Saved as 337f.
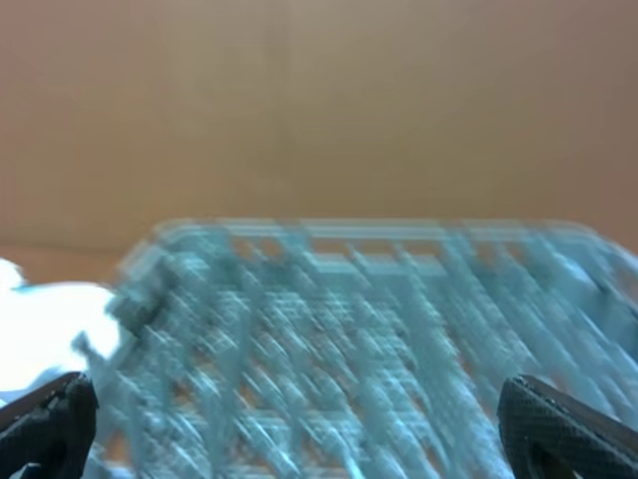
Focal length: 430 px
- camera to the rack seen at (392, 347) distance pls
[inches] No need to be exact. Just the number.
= 17
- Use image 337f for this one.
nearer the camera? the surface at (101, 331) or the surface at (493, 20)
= surface at (101, 331)
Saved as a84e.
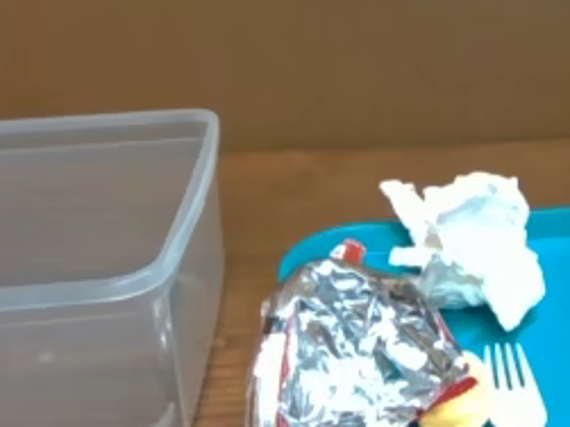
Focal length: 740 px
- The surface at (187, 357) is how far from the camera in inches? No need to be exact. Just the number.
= 13
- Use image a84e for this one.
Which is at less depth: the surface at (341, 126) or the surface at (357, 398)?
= surface at (357, 398)
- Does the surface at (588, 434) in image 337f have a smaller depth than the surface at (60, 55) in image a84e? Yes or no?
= yes
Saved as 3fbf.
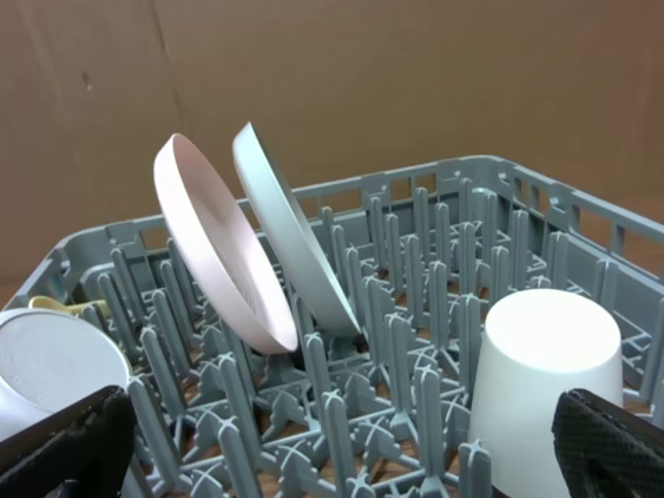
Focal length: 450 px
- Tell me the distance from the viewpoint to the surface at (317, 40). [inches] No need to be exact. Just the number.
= 21
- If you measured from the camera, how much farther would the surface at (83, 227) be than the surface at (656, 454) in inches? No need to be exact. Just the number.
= 22
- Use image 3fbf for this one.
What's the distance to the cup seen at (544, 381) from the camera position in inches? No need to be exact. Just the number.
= 7
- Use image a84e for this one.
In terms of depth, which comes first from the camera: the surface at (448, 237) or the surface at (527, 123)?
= surface at (448, 237)
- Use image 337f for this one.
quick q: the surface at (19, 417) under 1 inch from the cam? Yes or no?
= no
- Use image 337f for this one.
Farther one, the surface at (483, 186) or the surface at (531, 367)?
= surface at (483, 186)
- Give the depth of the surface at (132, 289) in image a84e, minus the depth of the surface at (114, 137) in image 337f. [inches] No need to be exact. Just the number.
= -14
